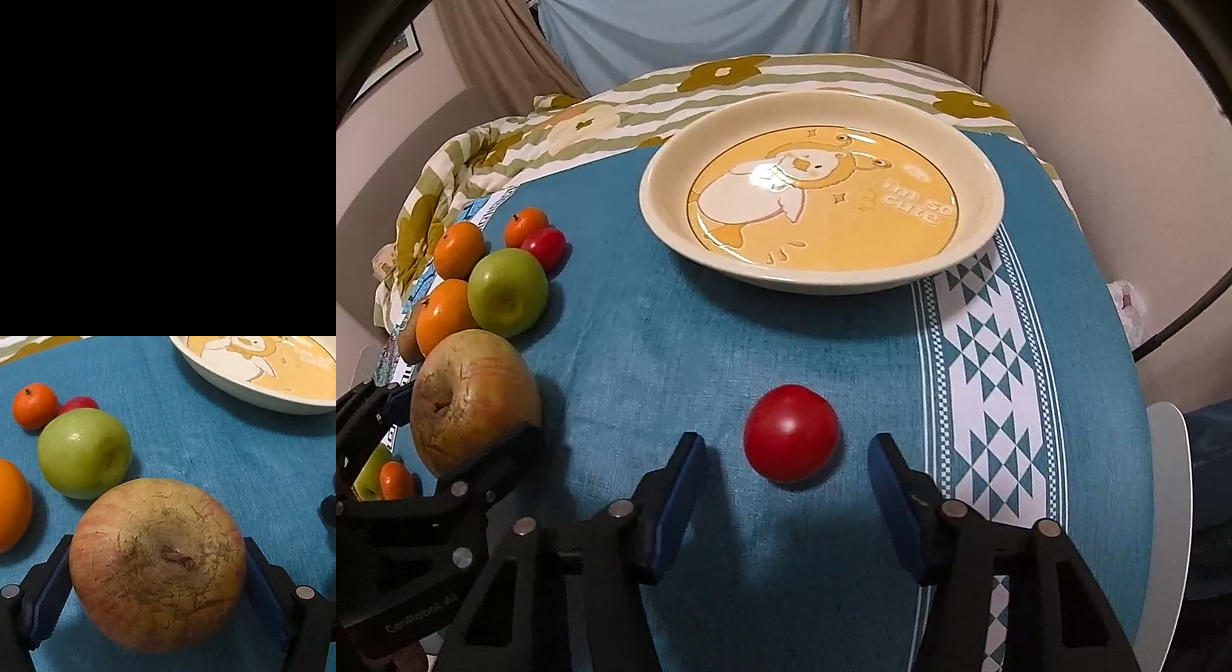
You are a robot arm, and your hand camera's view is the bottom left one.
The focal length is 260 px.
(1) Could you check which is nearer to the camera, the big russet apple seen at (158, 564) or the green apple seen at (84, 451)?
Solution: big russet apple
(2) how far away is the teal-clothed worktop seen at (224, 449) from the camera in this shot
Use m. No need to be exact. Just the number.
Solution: 0.17
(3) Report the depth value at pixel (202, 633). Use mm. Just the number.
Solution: 79
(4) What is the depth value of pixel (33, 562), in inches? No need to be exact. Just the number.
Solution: 6
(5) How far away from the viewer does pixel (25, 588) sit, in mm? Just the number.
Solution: 72
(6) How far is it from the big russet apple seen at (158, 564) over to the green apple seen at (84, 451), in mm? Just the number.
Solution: 71
